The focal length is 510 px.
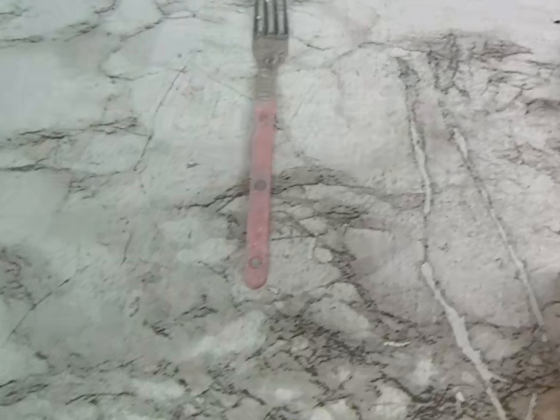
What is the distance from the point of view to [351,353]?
268 mm

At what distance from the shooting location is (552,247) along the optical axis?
0.923 ft

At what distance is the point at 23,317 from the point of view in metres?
0.293

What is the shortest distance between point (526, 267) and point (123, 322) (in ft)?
0.721

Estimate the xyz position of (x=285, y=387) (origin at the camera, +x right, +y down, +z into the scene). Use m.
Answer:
(0.005, 0.083, 0.265)

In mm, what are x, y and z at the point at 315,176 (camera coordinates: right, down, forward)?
(24, -19, 315)

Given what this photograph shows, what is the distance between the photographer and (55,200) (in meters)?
0.321

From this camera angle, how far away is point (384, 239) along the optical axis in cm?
29.3

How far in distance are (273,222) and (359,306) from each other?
0.068 meters

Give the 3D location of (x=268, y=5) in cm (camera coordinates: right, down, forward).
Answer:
(-0.5, -13.7, 37.5)

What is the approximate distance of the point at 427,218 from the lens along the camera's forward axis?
297mm

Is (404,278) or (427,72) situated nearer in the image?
(404,278)

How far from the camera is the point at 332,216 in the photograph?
0.303 meters

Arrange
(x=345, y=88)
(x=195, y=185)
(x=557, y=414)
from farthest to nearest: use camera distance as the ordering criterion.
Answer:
(x=345, y=88), (x=195, y=185), (x=557, y=414)

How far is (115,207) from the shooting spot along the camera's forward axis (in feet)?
1.036

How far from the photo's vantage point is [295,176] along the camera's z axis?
0.316 metres

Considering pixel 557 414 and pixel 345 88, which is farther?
pixel 345 88

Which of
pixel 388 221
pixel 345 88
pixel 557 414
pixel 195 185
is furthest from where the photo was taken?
pixel 345 88

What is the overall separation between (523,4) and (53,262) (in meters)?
0.357

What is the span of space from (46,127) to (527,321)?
299mm

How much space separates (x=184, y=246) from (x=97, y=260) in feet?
0.142

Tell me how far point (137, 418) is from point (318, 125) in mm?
179

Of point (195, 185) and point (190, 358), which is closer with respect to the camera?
point (190, 358)
